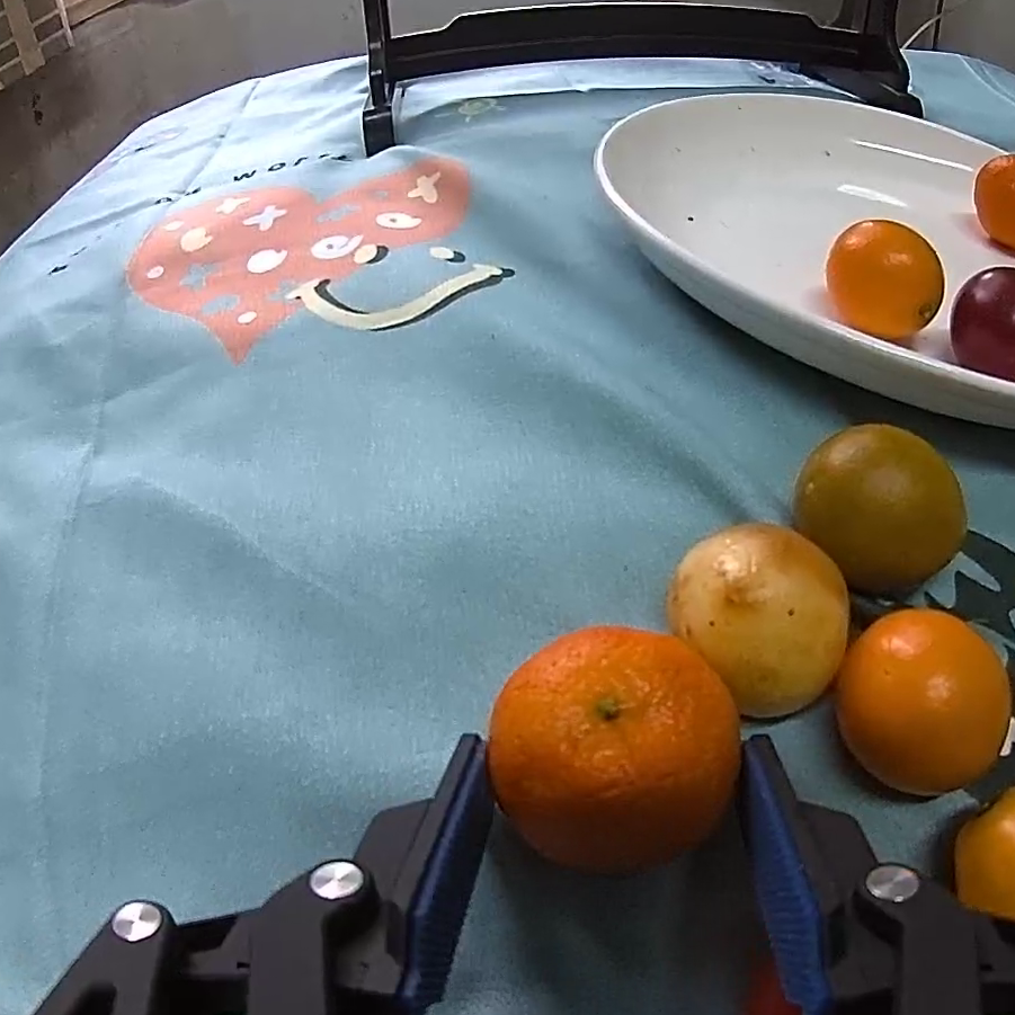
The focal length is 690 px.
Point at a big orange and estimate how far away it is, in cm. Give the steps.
Pixel: (614, 736)
Opposite edges: (488, 750), (739, 750)
Size in pixels = 739 - 488 = 251 px
Physical size ≈ 4.1 cm
Depth = focal length × physical size / size in pixels = 690 × 4.1 / 251 = 11.3 cm
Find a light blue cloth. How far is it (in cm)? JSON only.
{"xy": [151, 608], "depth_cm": 14.5}
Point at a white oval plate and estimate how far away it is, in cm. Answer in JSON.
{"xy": [733, 192], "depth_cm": 26.5}
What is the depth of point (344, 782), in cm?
12.7
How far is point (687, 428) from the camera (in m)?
0.181
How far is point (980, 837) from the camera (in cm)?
10.4
